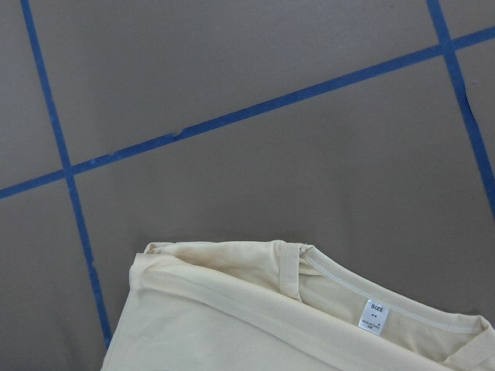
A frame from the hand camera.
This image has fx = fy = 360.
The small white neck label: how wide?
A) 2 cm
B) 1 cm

A

